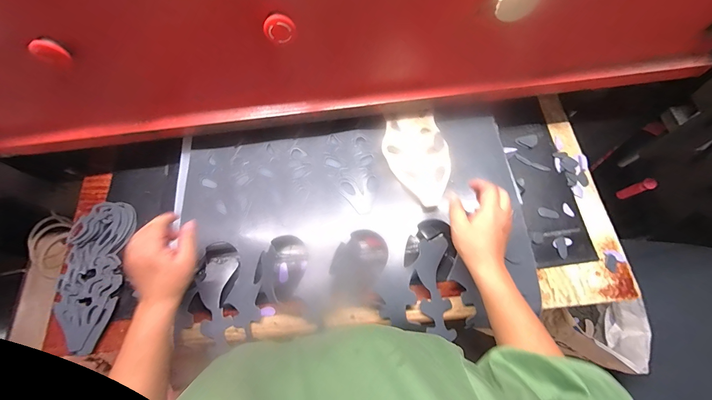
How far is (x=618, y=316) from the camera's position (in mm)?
948

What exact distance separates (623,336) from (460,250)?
0.914 metres

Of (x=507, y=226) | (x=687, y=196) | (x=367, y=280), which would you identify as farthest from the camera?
(x=687, y=196)

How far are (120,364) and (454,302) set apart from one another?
0.459 meters

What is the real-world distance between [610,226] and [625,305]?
635 mm

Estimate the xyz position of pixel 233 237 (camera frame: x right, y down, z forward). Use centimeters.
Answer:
(-21.1, 6.4, 52.1)

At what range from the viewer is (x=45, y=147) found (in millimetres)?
541

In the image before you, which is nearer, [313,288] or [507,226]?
[507,226]

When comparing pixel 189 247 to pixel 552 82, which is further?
pixel 552 82

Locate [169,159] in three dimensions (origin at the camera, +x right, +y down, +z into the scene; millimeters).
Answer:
(-383, -82, 620)

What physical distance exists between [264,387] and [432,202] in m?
0.345

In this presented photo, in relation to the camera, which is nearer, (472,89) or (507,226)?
(507,226)

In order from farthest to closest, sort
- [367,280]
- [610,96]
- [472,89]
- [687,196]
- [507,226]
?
[687,196]
[610,96]
[472,89]
[367,280]
[507,226]

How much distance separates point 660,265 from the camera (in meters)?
1.224

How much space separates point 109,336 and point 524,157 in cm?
80.7

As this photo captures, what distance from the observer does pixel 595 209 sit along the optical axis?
1.807ft

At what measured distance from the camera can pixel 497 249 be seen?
39.3cm

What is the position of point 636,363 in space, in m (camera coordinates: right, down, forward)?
(0.777, 0.452, 0.838)

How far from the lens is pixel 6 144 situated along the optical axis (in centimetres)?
53.0

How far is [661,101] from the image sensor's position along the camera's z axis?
63.7 centimetres

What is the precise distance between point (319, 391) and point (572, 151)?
619mm

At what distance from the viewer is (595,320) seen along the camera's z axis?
1.002 meters

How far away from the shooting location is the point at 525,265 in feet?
1.595
